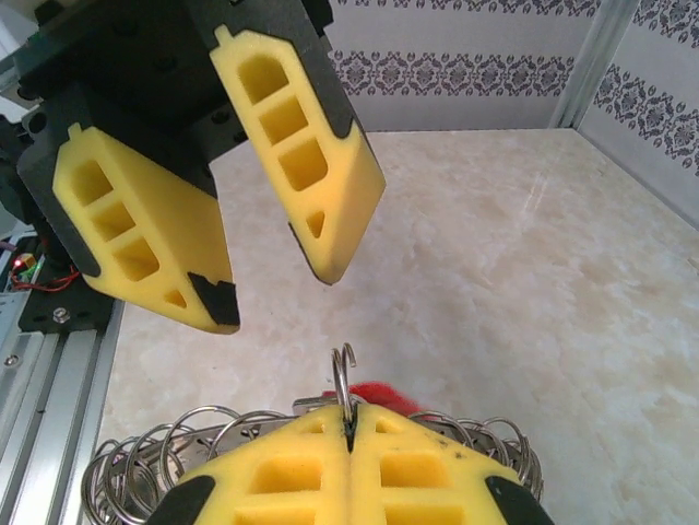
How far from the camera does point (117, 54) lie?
0.11 meters

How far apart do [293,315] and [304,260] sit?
7.6 centimetres

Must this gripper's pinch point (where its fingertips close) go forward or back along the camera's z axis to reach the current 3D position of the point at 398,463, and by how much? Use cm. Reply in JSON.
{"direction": "back", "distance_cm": 2.3}

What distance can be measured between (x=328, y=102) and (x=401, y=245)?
1.313 feet

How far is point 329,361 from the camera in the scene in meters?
0.37

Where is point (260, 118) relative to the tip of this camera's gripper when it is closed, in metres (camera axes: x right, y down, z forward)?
(-0.022, -0.071, 0.009)

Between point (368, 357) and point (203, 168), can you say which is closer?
point (203, 168)

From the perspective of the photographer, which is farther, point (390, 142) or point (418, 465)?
point (390, 142)

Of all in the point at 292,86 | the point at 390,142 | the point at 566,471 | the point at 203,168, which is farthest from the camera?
the point at 390,142

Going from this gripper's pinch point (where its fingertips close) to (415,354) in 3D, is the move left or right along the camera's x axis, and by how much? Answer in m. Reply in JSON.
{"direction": "right", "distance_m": 0.059}

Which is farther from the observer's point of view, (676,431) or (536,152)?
(536,152)

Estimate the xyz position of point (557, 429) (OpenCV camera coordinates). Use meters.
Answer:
(0.168, 0.131, 0.345)

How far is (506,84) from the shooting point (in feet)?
2.49

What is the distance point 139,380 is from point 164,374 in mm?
19

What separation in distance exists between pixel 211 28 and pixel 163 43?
25 millimetres

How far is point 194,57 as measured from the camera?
12.5cm

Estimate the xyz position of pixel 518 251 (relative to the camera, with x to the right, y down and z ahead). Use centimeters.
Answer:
(19.9, -1.9, 50.5)

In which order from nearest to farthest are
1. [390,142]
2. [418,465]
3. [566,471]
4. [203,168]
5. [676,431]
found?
[418,465], [203,168], [566,471], [676,431], [390,142]

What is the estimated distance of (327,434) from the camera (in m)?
0.08

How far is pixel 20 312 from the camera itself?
382 mm

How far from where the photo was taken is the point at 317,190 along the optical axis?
0.10m

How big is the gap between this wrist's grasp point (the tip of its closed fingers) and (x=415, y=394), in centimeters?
27.9

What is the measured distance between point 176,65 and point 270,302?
308mm

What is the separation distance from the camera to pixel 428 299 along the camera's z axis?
437 mm

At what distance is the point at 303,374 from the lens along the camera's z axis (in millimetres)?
362

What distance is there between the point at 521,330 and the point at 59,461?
396 millimetres

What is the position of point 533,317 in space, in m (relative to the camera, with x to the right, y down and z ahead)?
(0.185, 0.051, 0.431)
